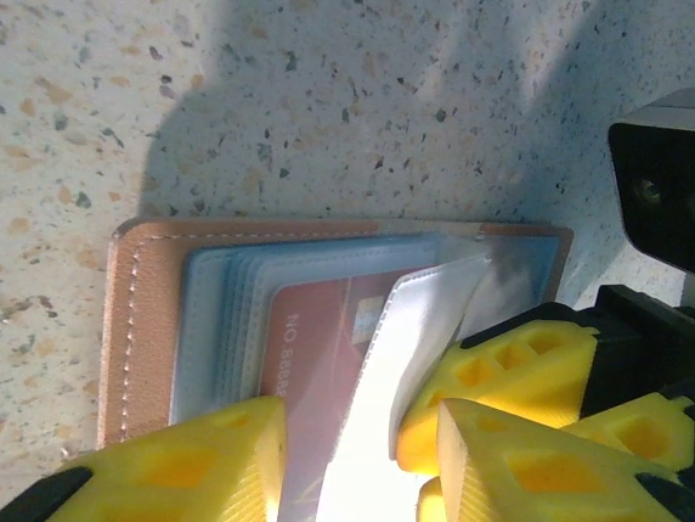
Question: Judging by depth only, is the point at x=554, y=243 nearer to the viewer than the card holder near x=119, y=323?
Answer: no

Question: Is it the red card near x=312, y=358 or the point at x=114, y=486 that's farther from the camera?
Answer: the red card near x=312, y=358

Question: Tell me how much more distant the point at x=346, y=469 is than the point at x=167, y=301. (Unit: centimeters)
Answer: 3.9 cm

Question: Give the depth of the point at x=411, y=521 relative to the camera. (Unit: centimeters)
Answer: 17.1 cm

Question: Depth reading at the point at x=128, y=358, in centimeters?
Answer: 8.7 cm

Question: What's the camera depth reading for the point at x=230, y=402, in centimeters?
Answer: 9.7 cm

